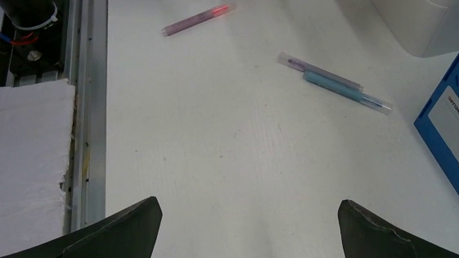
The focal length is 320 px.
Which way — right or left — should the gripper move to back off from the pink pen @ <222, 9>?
Right.
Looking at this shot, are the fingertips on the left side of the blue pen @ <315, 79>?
Yep.
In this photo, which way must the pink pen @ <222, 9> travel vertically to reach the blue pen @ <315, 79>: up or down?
Down.
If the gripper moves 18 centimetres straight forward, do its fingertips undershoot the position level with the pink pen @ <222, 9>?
Yep.
